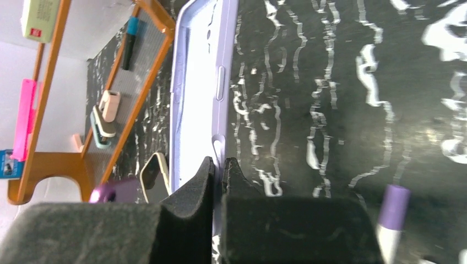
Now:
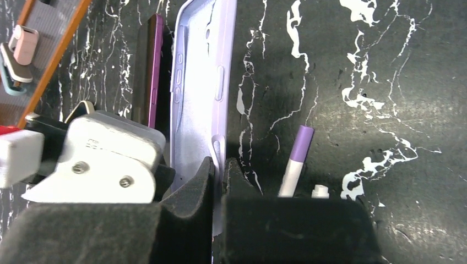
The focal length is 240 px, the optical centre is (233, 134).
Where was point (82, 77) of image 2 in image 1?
[154, 130]
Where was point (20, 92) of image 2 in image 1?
[106, 145]
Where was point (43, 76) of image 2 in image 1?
[124, 130]
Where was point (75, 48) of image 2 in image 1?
[148, 104]
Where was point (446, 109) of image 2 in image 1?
out of view
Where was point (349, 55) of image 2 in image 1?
[446, 100]
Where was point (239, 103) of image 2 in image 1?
[310, 157]
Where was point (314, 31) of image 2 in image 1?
[394, 75]
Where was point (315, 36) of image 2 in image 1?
[396, 81]
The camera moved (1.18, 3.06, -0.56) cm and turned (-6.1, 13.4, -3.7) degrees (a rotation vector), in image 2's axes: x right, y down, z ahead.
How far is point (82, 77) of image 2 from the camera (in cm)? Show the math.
Same point in image 1: (154, 130)
Lens distortion: small
With the camera's turn undone = (154, 130) rotated by (6.1, -13.4, 3.7) degrees = (85, 95)
Shift in y = 95 - 77 = 18 px
Pixels from centre = 95 - 134 = -39 px
Depth = (focal length * move down - pixels from centre * move ahead) / shift = (240 * 3.06 - (-39) * (-0.56)) / 18 = (734.4 - 21.84) / 18 = 712.56 / 18 = 39.6 cm
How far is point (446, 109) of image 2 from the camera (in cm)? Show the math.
Same point in image 1: out of view, so can't triangulate
Estimated depth ≈ 16.0 cm
